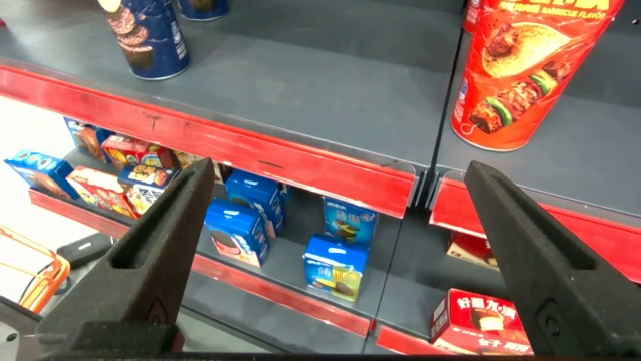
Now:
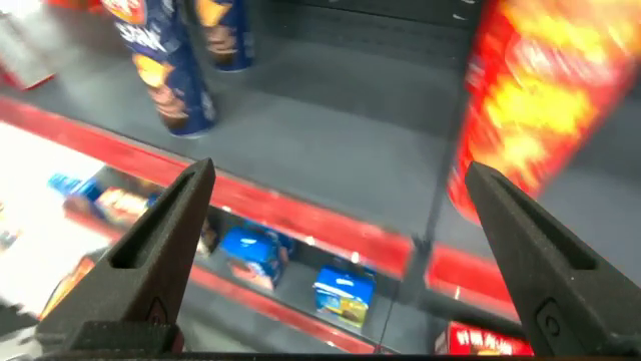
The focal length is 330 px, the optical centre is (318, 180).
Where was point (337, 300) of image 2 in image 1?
[329, 270]
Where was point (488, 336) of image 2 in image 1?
[489, 301]
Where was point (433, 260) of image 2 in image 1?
[438, 198]
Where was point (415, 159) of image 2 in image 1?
[413, 95]
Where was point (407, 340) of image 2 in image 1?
[404, 312]
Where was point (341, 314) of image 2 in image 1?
[333, 287]
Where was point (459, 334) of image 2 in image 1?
[459, 300]
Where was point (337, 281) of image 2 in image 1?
[328, 250]
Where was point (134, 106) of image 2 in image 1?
[96, 52]
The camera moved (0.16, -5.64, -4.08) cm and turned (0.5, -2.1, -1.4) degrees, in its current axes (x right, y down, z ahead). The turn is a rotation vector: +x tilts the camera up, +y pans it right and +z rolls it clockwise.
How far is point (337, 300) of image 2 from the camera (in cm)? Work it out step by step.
Same point in image 1: (329, 270)
Lens distortion: small
Without the rotation = (329, 270) rotated by (-0.5, 2.1, 1.4) degrees = (339, 274)
Shift in y = 274 − 300 = -26 px
Pixels from centre = 274 − 180 = 94 px
Depth = (focal length × move down − pixels from centre × move ahead) ÷ shift = (330 × (-5.64) − 94 × (-4.08)) ÷ (-26) = (-1861.2 − (-383.52)) ÷ (-26) = -1477.68 ÷ (-26) = 56.8 cm
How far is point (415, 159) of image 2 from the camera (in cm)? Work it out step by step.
Same point in image 1: (413, 95)
Lens distortion: small
Without the rotation = (413, 95) rotated by (-0.5, 2.1, 1.4) degrees = (428, 100)
Shift in y = 100 − 159 = -59 px
Pixels from centre = 100 − 180 = -80 px
Depth = (focal length × move down − pixels from centre × move ahead) ÷ shift = (330 × (-5.64) − (-80) × (-4.08)) ÷ (-59) = (-1861.2 − 326.4) ÷ (-59) = -2187.6 ÷ (-59) = 37.1 cm
